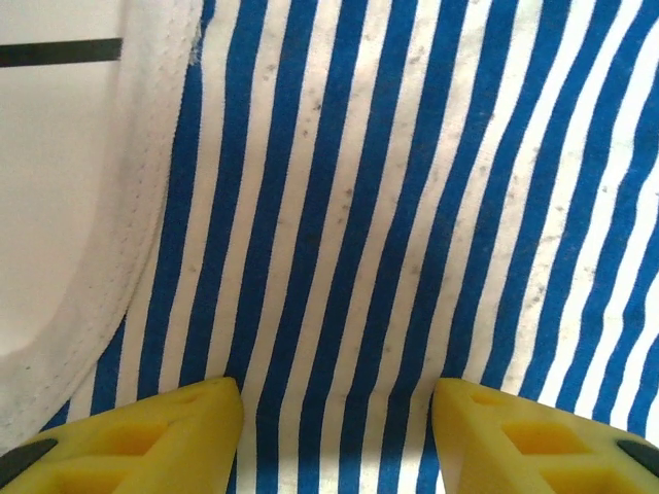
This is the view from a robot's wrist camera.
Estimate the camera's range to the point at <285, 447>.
about 9.6 cm
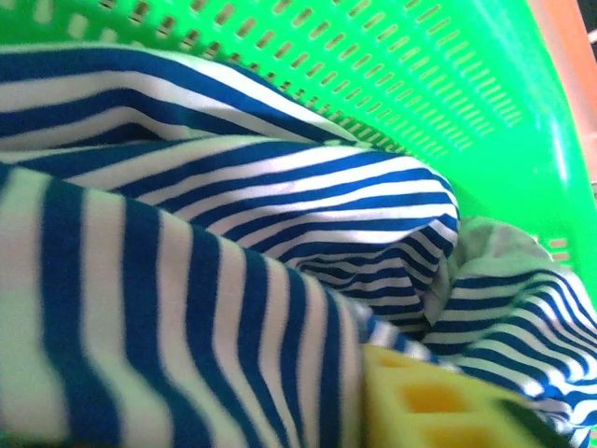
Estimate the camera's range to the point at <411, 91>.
about 14.2 cm
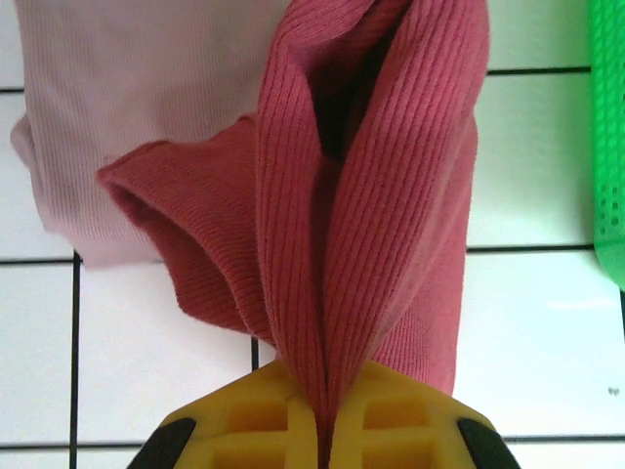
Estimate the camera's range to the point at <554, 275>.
about 20.7 cm
